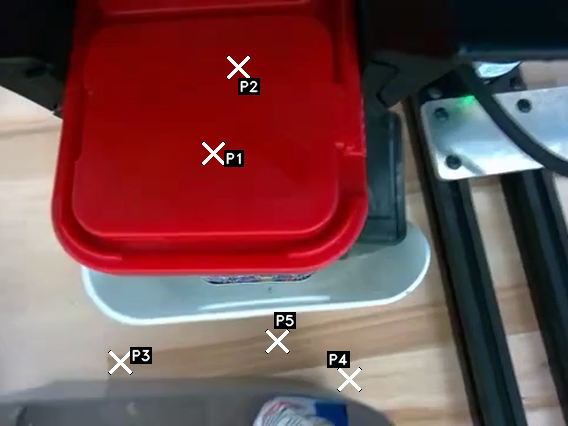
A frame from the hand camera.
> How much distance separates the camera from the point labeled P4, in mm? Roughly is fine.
224
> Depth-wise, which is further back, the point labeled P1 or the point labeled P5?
point labeled P5
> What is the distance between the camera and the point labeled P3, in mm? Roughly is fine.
213
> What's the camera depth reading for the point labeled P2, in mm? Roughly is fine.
61
